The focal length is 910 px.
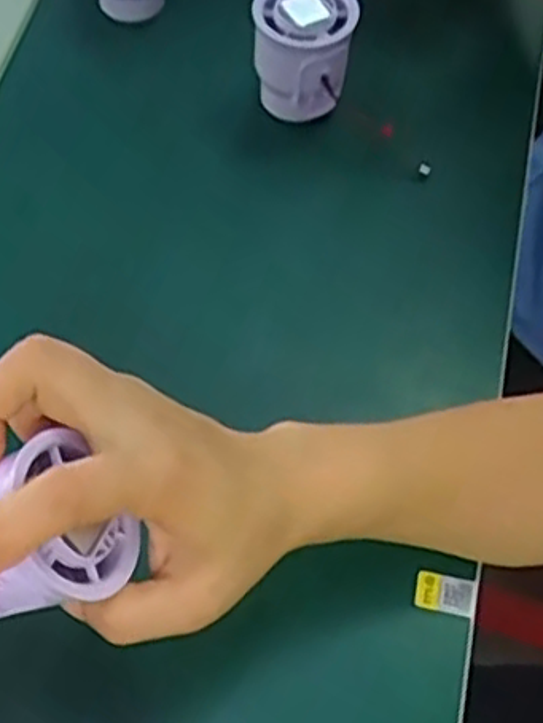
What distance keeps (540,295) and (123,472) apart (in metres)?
0.456

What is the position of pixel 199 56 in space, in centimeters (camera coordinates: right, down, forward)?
(-4.3, -17.6, 55.8)

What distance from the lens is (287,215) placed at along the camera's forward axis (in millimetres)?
517

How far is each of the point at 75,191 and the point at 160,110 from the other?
0.075m

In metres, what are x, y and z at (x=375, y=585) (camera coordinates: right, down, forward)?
(0.044, 0.095, 0.386)

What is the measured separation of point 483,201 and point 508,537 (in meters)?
0.209

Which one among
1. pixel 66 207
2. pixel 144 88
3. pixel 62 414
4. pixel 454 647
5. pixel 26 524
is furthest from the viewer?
pixel 144 88

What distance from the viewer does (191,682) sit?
14.05 inches

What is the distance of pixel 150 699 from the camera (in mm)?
352

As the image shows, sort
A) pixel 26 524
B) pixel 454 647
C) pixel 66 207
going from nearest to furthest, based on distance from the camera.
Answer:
pixel 26 524 → pixel 454 647 → pixel 66 207

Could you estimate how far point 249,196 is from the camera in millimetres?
520

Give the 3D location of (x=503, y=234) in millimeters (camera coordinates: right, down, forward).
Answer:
(124, -66, 517)

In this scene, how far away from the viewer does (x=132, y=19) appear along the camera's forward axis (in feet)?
1.839

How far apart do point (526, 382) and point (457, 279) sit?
6.72 inches

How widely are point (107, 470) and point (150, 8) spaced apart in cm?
38.1

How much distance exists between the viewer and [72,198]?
1.654 feet

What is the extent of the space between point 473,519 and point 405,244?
0.190m

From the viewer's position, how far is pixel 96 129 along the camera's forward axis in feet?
1.725

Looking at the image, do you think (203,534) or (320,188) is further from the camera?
(320,188)

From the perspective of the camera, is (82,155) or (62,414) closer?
(62,414)

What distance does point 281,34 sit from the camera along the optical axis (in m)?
0.489

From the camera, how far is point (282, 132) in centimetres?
53.2

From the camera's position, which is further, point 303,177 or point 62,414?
point 303,177
